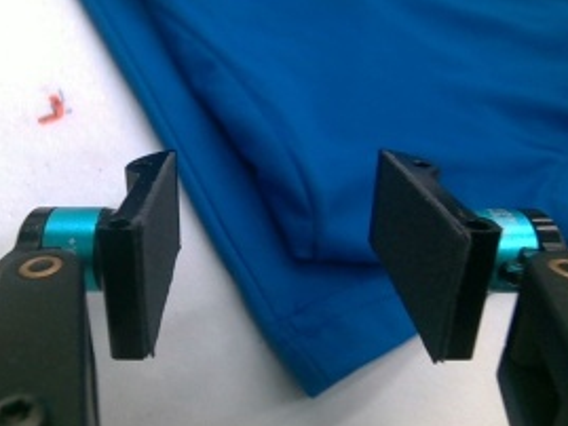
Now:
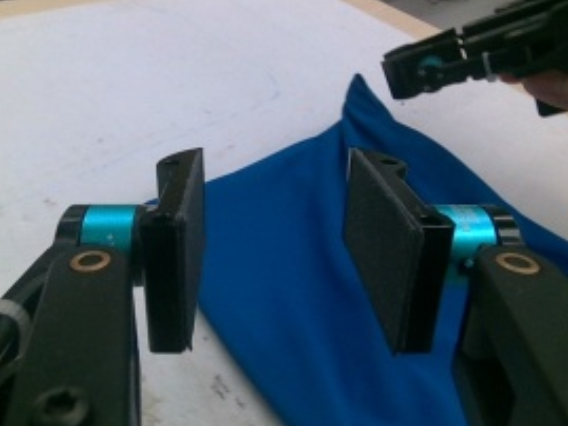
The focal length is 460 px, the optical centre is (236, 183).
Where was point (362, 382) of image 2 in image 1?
[531, 28]
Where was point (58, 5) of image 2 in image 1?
out of view
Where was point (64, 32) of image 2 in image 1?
out of view
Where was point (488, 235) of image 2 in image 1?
on the gripper
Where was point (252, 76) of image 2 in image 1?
out of view
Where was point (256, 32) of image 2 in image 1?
out of view
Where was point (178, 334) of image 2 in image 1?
on the gripper
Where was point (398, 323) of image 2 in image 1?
on the gripper
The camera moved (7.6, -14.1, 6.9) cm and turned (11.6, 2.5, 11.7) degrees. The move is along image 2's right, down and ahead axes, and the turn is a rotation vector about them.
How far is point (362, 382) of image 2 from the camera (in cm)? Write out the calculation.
Same point in image 1: (531, 28)
Lens distortion: small
Corrected for the turn = (531, 28) rotated by (-11.6, -2.5, -11.7) degrees = (463, 79)
Shift in y = 79 − 382 = -303 px
Pixels from centre = 79 − 183 = -104 px
Depth = (focal length × move down − pixels from centre × move ahead) / shift = (460 × (-14.1) − (-104) × 6.9) / (-303) = (-6486 − (-717.6)) / (-303) = -5768.4 / (-303) = 19.0 cm
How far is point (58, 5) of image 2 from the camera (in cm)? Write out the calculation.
Same point in image 1: out of view, so can't triangulate
Depth ≈ 40.4 cm
